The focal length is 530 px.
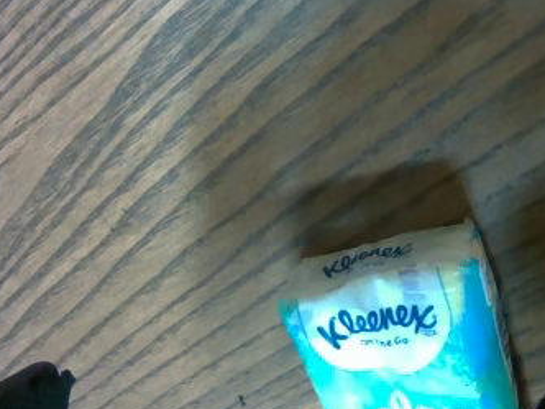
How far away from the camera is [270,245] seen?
0.524ft

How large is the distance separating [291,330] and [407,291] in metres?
0.03

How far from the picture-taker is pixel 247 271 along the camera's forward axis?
166 mm

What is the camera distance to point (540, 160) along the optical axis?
0.418 feet

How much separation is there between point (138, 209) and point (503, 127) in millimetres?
108

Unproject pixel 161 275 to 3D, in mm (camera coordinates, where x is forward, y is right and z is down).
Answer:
(175, -34, 22)

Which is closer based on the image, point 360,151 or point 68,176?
point 360,151

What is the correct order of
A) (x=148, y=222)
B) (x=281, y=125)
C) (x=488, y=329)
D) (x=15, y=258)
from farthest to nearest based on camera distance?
(x=15, y=258) > (x=148, y=222) > (x=281, y=125) > (x=488, y=329)

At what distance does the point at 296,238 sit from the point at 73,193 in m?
0.07

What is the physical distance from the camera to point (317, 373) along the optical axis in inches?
5.42

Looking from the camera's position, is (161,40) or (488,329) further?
(161,40)

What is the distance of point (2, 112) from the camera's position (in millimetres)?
167

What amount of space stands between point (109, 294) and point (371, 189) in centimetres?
9.6

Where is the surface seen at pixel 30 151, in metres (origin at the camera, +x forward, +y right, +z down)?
(0.170, -0.071, -0.016)

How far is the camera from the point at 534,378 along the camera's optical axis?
152 millimetres

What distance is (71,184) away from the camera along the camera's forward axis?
171 mm

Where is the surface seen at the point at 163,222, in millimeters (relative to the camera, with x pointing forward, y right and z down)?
(167, -32, 5)

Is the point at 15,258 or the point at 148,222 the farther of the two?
the point at 15,258

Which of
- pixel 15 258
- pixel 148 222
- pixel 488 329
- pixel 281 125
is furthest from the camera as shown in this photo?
pixel 15 258

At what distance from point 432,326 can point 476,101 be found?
56 millimetres

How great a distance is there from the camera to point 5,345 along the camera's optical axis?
208 mm

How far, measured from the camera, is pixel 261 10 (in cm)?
13.4

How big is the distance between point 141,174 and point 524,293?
11.5cm
